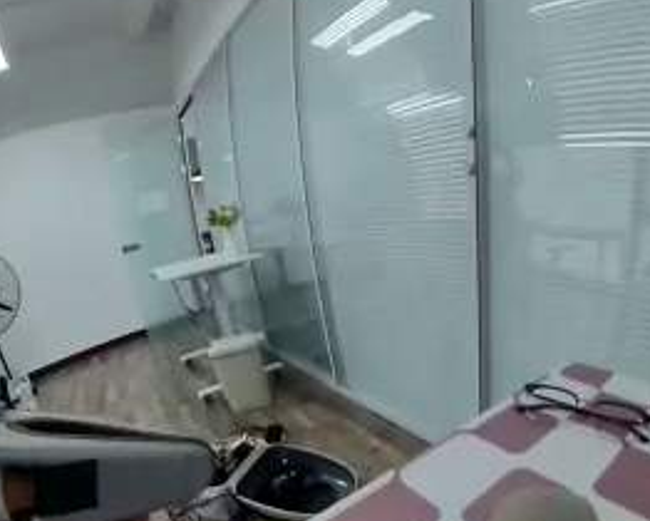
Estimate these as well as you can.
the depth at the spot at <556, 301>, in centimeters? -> 85.8 cm
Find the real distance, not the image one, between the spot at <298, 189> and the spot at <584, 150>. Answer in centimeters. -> 146.5 cm
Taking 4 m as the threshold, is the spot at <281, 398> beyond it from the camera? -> no
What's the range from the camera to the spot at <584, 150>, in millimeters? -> 772 mm
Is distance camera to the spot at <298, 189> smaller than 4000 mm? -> yes
